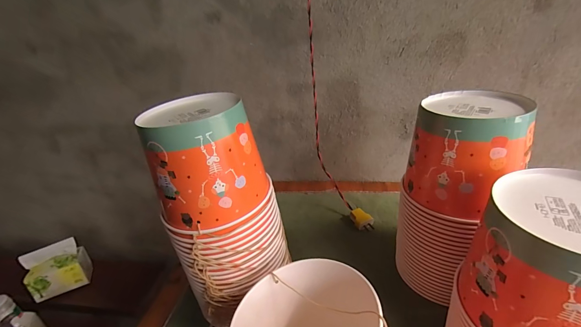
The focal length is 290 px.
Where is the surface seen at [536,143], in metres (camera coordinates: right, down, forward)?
(0.580, -0.047, 0.668)

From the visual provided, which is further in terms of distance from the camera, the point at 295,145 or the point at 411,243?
the point at 295,145

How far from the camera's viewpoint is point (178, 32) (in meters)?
0.70

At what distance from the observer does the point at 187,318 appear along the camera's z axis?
46.2 cm

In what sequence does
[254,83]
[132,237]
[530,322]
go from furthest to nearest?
[132,237] → [254,83] → [530,322]

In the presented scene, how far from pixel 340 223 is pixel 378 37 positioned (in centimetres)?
41.8

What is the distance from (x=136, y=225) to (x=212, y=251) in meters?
0.96

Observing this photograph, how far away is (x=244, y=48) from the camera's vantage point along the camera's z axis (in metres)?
0.70

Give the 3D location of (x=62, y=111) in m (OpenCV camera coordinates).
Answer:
(-0.692, -0.158, 0.879)

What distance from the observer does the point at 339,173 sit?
0.80m

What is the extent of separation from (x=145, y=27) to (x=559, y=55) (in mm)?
926

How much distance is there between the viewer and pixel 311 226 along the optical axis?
2.097ft

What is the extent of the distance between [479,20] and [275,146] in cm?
53.7

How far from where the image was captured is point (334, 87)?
0.70 metres

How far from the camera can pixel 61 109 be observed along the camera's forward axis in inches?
34.75

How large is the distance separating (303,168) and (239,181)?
46.5 cm

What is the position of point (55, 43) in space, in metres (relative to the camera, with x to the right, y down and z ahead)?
(-0.643, -0.328, 0.792)

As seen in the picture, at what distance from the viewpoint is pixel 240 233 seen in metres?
0.38

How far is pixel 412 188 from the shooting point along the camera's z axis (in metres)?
0.42

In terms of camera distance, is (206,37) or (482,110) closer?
(482,110)

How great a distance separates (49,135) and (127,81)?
0.40m

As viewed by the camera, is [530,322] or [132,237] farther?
[132,237]

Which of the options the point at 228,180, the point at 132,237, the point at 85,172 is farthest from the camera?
the point at 132,237
